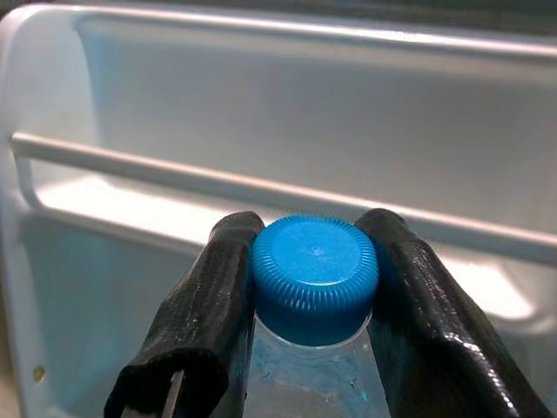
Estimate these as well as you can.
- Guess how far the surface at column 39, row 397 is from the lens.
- 30.3 centimeters, roughly.
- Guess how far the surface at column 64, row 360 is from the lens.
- 31.3 centimeters, roughly.
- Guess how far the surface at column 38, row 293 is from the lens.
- 27.6 centimeters, roughly.
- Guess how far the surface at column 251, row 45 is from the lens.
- 22.8 centimeters, roughly.
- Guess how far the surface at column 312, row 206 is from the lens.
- 19.1 centimeters, roughly.
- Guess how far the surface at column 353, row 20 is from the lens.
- 21.5 centimeters, roughly.
